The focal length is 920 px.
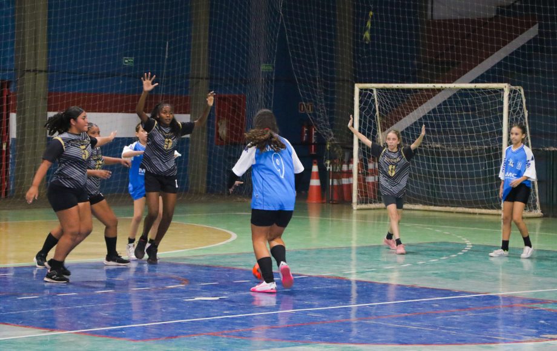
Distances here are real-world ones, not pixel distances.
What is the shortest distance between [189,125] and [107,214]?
1575mm

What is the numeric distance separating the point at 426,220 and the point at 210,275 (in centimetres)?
904

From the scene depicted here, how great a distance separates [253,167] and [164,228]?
2.59 meters

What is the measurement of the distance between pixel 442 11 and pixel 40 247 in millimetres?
16145

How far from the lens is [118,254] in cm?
1184

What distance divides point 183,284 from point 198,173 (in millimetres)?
15696

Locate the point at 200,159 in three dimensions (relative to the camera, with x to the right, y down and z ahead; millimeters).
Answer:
(-2167, -455, 25562)

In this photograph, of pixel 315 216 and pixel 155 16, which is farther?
pixel 155 16

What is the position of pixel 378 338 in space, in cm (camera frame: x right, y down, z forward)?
(78, 128, 719)

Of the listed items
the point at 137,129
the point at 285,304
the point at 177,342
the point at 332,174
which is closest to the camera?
the point at 177,342

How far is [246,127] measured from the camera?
25.2 metres

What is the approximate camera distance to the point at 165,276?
10.6 meters

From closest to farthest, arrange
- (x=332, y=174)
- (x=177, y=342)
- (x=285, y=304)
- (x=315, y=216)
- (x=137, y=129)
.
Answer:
(x=177, y=342)
(x=285, y=304)
(x=137, y=129)
(x=315, y=216)
(x=332, y=174)

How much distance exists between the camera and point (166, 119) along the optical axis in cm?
1141

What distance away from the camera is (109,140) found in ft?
36.2

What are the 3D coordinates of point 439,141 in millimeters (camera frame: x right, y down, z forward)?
(4256, -914, 24297)

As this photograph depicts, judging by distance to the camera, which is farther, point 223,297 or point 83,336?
point 223,297

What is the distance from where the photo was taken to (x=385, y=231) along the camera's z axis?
1658 centimetres

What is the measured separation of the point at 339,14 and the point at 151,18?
5.14 metres

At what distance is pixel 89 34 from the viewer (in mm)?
23500

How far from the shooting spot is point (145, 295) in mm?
9172

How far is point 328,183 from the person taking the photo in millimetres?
23438

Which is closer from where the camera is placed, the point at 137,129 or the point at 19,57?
the point at 137,129
